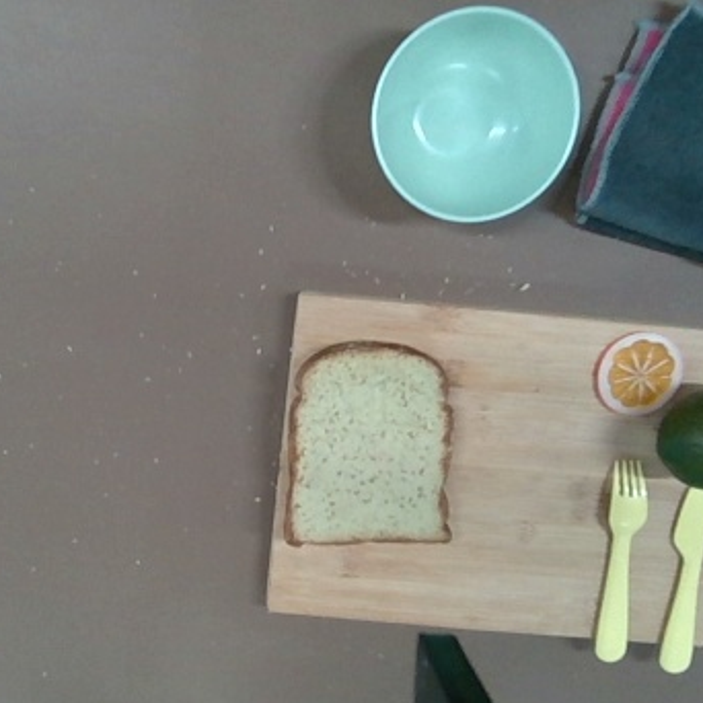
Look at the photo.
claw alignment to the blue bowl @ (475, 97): 0.16 m to the right, 0.19 m up
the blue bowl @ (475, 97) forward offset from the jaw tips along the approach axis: 0.35 m
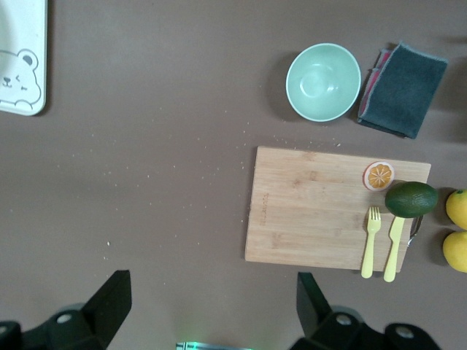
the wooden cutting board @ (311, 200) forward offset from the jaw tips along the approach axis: 0.38 m
